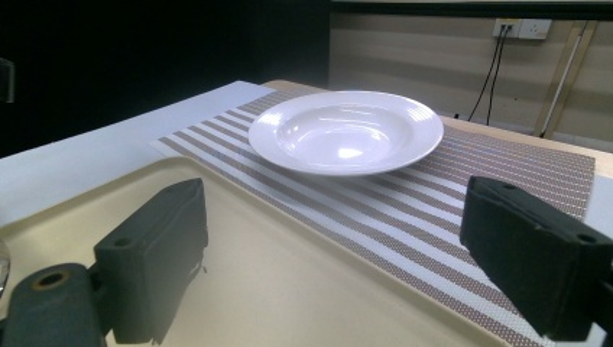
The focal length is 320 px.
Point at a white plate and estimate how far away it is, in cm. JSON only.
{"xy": [334, 133], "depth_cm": 39.2}
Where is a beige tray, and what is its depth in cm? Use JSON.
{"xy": [288, 292], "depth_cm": 20.8}
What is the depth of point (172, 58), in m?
0.802
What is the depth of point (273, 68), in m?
1.107
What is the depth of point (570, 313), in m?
0.062
